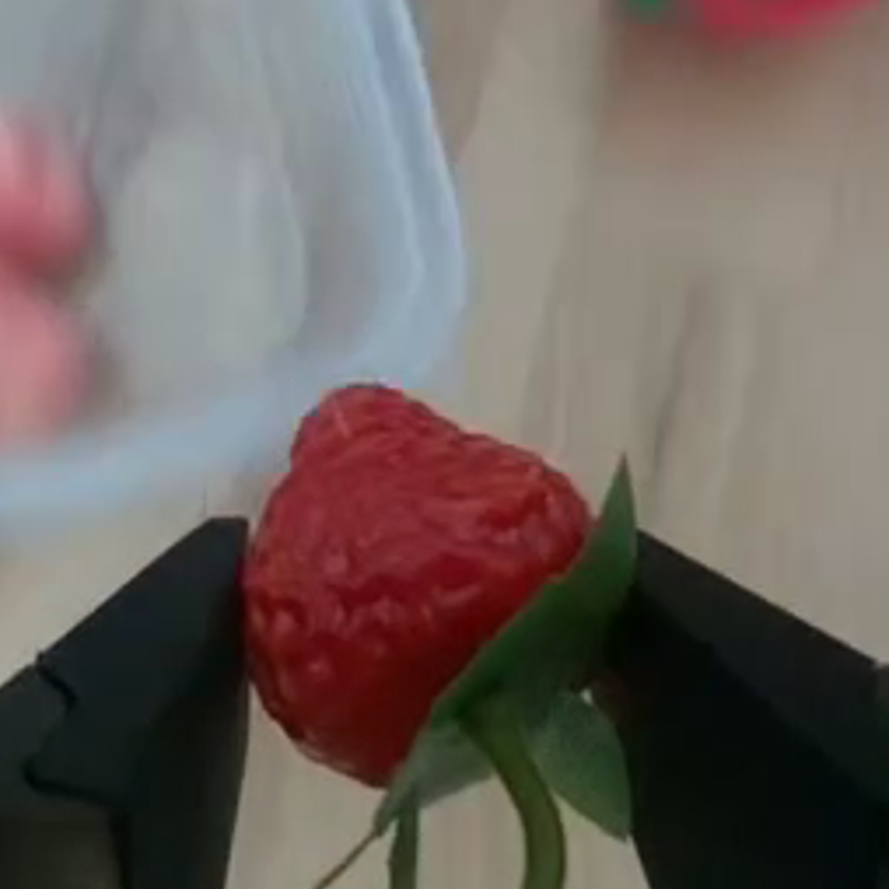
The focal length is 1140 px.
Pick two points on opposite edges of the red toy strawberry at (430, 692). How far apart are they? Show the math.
Real size: about 2.9 cm
Opposite edges: (258, 688), (586, 696)
Apparent size = sqrt((586 - 258)^2 + (696 - 688)^2) = 328 px
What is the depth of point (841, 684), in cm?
7.1
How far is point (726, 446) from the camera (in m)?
0.207
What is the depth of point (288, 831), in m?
0.198
